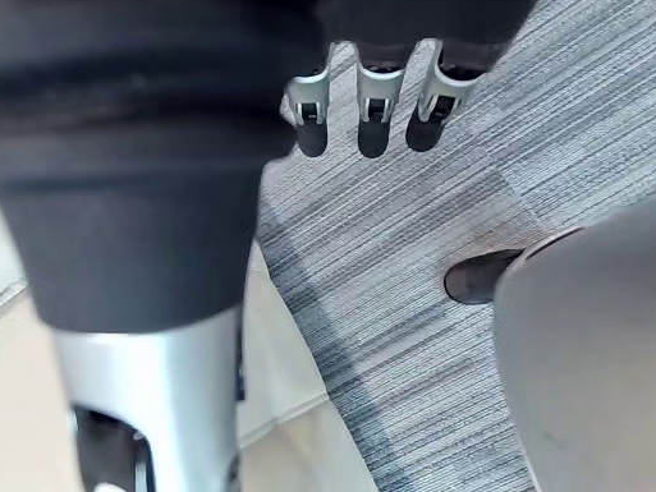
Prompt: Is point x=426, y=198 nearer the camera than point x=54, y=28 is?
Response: no

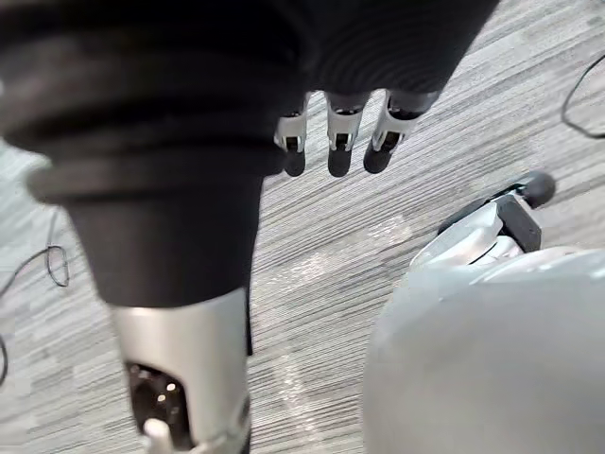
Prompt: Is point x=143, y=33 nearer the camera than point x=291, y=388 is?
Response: yes

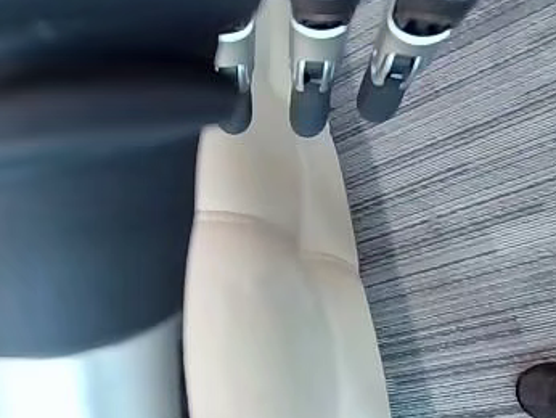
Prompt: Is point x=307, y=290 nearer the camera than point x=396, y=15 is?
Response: no

